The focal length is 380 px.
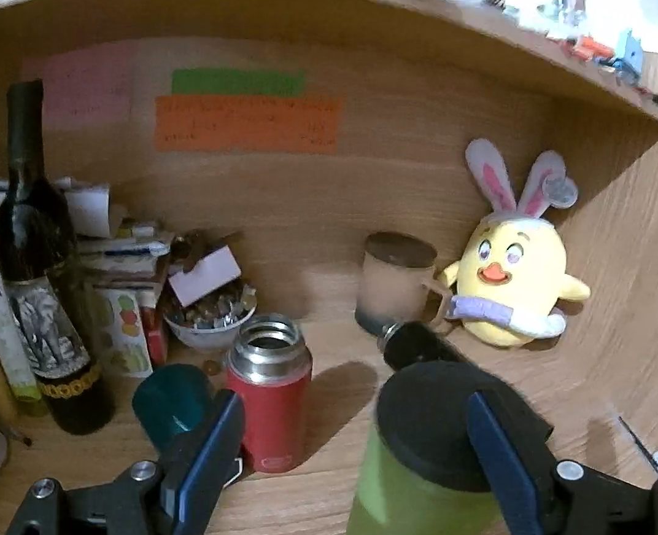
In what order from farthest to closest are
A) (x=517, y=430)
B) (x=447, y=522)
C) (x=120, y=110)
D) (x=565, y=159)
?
(x=565, y=159)
(x=120, y=110)
(x=447, y=522)
(x=517, y=430)

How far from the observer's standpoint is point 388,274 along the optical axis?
43.3cm

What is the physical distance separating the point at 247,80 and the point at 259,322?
0.890 feet

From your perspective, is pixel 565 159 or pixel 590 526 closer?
pixel 590 526

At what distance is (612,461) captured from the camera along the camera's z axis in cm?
28.5

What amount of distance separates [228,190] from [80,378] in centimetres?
26.1

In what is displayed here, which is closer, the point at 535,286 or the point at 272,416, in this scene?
the point at 272,416

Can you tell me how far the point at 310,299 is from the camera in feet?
1.687

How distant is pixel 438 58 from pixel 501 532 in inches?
18.39

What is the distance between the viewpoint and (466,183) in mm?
505

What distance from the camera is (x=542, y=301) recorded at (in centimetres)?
41.4

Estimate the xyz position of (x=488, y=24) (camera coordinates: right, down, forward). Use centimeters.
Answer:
(10.1, -16.4, 19.6)

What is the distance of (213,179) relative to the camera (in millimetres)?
412

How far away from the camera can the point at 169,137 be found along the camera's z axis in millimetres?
375

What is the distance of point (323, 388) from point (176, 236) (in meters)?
0.239

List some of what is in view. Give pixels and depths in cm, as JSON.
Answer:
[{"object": "teal cup", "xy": [174, 405], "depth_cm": 25.5}, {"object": "wine bottle", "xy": [38, 269], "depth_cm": 20.9}, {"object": "red flask", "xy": [272, 398], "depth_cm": 23.7}]

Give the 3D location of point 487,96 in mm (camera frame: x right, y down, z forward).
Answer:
(212, -240, 447)

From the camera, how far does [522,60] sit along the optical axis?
25.3 cm
